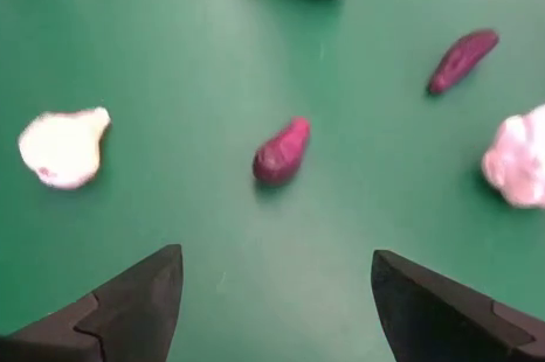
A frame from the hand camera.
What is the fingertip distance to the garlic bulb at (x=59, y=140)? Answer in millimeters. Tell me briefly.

Roughly 175 millimetres.

